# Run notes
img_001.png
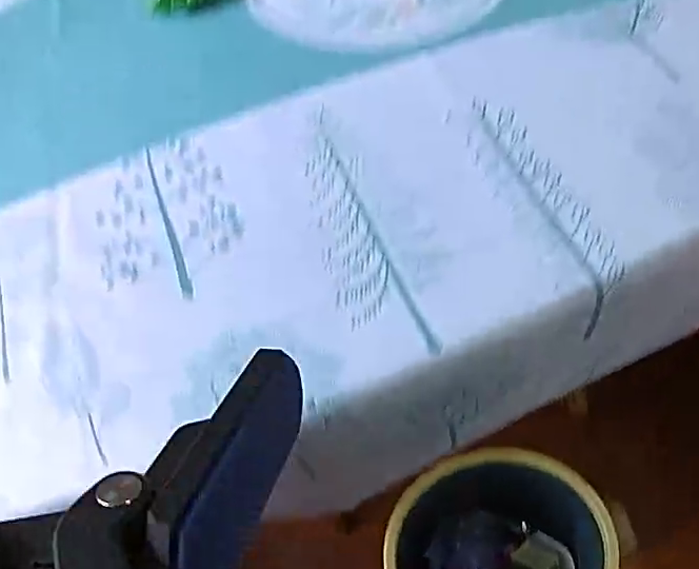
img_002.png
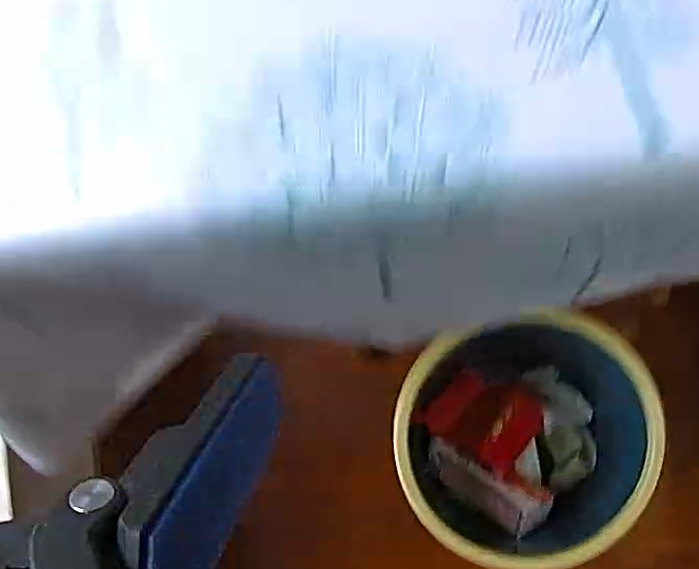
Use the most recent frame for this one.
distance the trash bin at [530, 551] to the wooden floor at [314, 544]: 32.5 cm
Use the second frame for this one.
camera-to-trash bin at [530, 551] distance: 55.3 cm
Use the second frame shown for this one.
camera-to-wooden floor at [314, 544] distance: 78.7 cm
